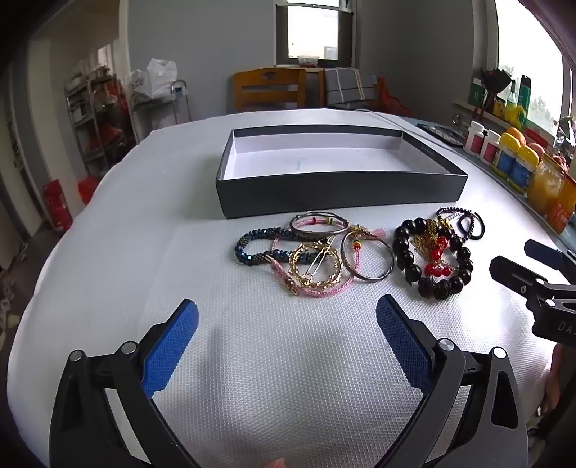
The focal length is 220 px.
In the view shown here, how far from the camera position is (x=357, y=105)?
1.08 metres

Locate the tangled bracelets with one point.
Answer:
[313,257]

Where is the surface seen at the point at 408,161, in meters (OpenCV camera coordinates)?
(0.199, -0.125, 0.311)

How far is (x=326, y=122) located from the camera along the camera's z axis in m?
0.48

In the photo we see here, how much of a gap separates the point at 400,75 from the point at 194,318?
1606 mm

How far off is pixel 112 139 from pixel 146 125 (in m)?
1.18

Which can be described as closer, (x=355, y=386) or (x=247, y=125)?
(x=355, y=386)

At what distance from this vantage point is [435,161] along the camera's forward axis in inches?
10.33

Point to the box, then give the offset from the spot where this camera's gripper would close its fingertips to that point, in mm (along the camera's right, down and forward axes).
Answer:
(338,190), offset (47, -78, 68)

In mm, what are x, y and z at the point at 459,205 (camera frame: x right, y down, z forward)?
(229, -44, 228)

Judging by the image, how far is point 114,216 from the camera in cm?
21.8

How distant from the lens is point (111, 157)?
173.6 cm

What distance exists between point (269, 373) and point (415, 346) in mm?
79

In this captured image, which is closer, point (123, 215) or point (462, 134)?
point (123, 215)

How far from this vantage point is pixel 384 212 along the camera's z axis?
211 millimetres

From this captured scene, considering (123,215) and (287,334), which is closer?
(287,334)

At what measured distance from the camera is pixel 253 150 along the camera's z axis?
12.62 inches

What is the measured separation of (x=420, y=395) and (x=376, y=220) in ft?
0.52

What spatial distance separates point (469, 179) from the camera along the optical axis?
293mm
